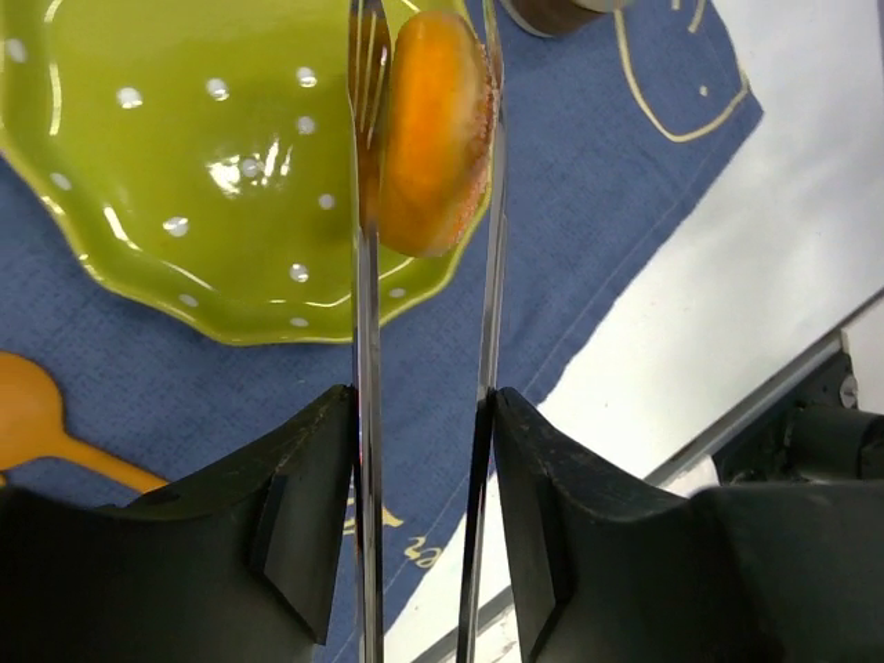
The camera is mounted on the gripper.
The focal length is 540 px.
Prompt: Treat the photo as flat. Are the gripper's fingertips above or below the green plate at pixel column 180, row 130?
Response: In the photo, the gripper's fingertips are below the green plate at pixel column 180, row 130.

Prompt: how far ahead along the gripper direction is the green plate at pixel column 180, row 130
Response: Measured along the approach axis, the fingertips are short of the green plate at pixel column 180, row 130 by 113mm.

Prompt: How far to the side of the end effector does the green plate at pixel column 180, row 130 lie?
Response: The left-right offset of the green plate at pixel column 180, row 130 with respect to the end effector is 97mm left.

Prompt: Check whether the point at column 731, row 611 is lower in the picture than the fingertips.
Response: Yes.

